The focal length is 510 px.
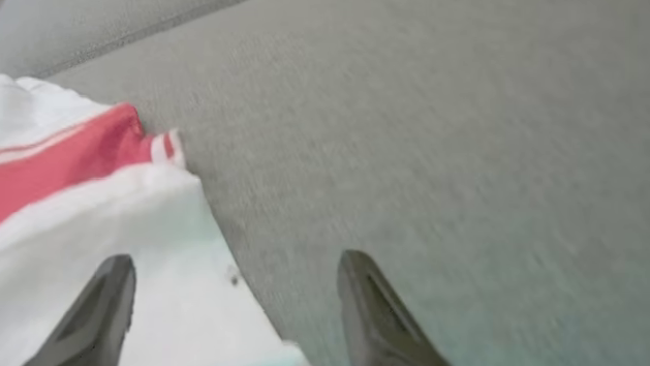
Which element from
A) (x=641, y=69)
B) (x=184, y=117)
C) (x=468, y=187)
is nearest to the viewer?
(x=468, y=187)

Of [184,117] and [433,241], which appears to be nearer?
[433,241]

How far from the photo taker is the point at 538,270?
0.150 m

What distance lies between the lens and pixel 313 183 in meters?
0.188

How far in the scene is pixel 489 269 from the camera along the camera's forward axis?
0.153 meters

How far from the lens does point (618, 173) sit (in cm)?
17.3

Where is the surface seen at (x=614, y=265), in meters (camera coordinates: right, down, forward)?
(0.076, 0.022, 0.149)

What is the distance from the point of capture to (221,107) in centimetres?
24.2

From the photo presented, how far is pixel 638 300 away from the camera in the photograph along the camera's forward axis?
0.461ft

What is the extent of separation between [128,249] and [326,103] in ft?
0.350

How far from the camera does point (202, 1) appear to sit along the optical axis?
21.04 inches

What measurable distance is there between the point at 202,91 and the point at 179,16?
31.8cm

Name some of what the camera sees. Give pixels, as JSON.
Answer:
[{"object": "white sleeve", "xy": [63, 291]}]

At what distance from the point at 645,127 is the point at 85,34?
51.5 cm

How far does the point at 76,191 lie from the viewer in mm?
176

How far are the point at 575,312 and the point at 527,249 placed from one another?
0.072 feet

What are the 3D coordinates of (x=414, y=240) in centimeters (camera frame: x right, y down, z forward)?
(2.7, 1.8, 16.3)

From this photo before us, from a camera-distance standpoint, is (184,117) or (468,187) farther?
(184,117)
